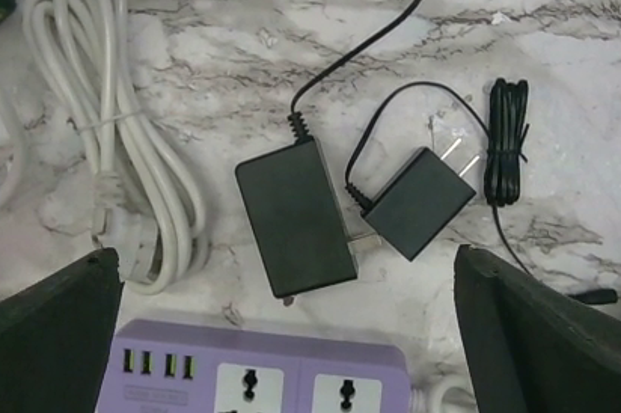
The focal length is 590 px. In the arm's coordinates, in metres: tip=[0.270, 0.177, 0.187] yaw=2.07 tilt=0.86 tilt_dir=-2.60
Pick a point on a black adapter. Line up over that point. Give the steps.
Black adapter: pixel (294, 213)
Where the gripper would land: (321, 223)
Error right in the picture ≈ -0.012 m
Error up in the picture ≈ 0.004 m
Picture right, in the arm's axes = (cos(yaw), sin(yaw)) = (cos(2.07), sin(2.07)) = (-0.479, 0.878)
Picture up, in the arm's axes = (-sin(yaw), cos(yaw)) = (-0.878, -0.479)
Move = error right × picture right + error up × picture up = -0.012 × (-0.479, 0.878) + 0.004 × (-0.878, -0.479) = (0.002, -0.012) m
Goal = tip + move = (0.270, 0.177) + (0.002, -0.012) = (0.272, 0.165) m
Length of the move = √(0.002² + (-0.012)²) = 0.012 m
Lined up to begin with (within 0.02 m)? 0.012 < 0.02, so yes
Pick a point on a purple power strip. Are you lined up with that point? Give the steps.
Purple power strip: pixel (300, 394)
Where the gripper would land: (321, 223)
Error right in the picture ≈ -0.012 m
Error up in the picture ≈ -0.087 m
Picture right, in the arm's axes = (cos(yaw), sin(yaw)) = (cos(2.07), sin(2.07)) = (-0.479, 0.878)
Picture up, in the arm's axes = (-sin(yaw), cos(yaw)) = (-0.878, -0.479)
Move = error right × picture right + error up × picture up = -0.012 × (-0.479, 0.878) + (-0.087) × (-0.878, -0.479) = (0.082, 0.031) m
Goal = tip + move = (0.270, 0.177) + (0.082, 0.031) = (0.352, 0.208) m
Length of the move = √(0.082² + 0.031²) = 0.088 m
Lined up (within 0.02 m)? 0.088 ≥ 0.02, so no
